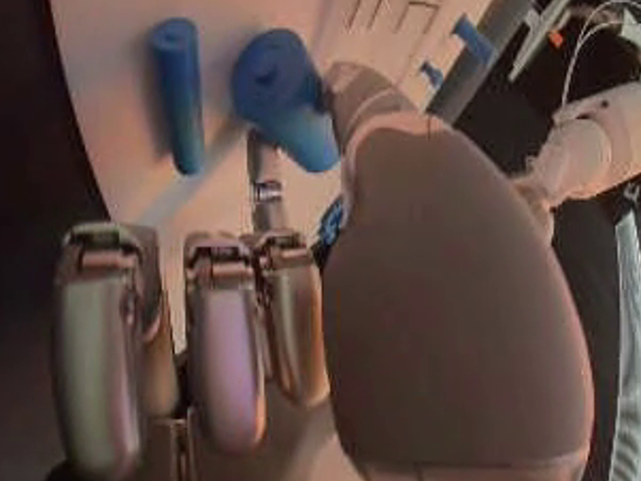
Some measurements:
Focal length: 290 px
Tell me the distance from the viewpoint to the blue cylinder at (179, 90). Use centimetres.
The depth is 7.9 centimetres.
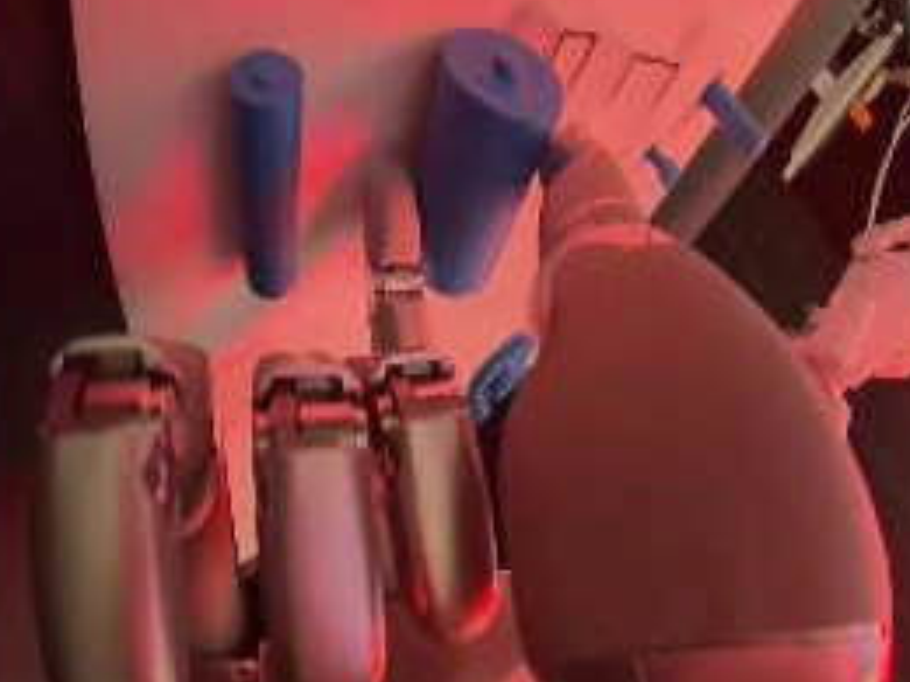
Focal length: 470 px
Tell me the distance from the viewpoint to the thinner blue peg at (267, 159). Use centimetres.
The depth is 8.4 centimetres.
